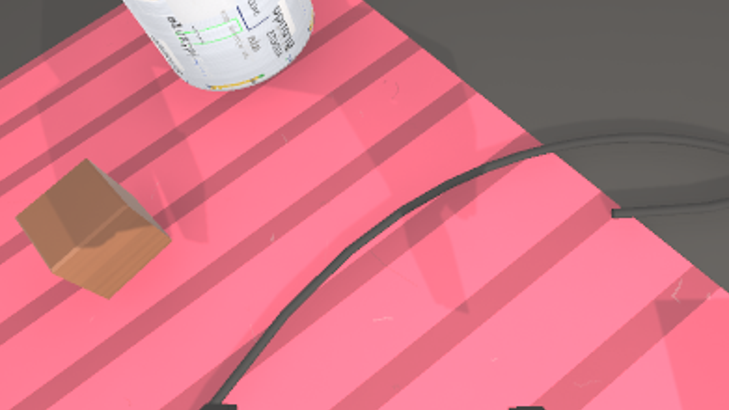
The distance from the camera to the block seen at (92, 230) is 17 cm.
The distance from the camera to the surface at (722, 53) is 19 cm.
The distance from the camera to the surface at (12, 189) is 22 cm.
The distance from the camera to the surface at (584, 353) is 15 cm.
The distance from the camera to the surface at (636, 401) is 14 cm.
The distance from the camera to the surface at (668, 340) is 15 cm.
